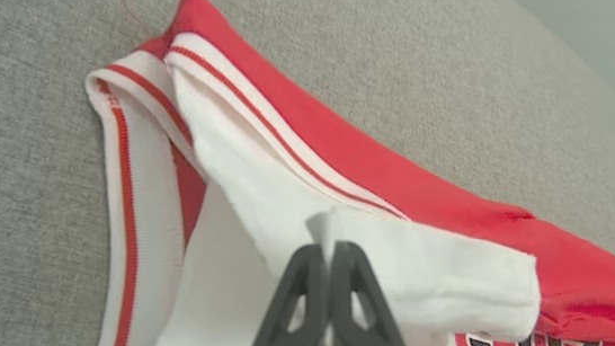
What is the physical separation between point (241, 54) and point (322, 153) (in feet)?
0.16

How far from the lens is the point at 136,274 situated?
0.17 m

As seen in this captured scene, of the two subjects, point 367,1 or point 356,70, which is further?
point 367,1

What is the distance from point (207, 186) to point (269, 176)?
2.8cm

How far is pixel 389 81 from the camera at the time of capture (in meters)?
0.29

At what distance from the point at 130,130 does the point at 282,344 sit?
128 mm

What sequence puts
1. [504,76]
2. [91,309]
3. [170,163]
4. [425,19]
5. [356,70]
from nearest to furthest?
[91,309]
[170,163]
[356,70]
[425,19]
[504,76]

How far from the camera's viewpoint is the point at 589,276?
12.36 inches

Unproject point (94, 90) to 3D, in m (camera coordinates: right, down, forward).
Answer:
(-0.070, -0.027, 0.184)

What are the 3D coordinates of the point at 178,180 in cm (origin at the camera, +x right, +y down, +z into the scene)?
(-4.5, 0.3, 19.1)

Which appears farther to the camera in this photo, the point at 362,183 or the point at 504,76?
the point at 504,76

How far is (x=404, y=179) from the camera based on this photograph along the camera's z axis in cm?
25.3

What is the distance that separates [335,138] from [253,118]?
0.181ft

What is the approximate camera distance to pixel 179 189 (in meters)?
0.19

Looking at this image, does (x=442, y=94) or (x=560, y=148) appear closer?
(x=442, y=94)

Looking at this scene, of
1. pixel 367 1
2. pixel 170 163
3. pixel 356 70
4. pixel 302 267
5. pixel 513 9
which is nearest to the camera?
pixel 302 267

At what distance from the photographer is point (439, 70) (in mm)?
331

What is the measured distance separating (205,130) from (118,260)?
1.94 inches

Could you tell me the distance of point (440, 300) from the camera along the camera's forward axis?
6.02 inches

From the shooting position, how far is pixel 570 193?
381 mm

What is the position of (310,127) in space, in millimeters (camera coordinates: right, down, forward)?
(1, -18, 226)

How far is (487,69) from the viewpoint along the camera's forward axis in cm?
37.4

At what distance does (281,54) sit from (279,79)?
25mm
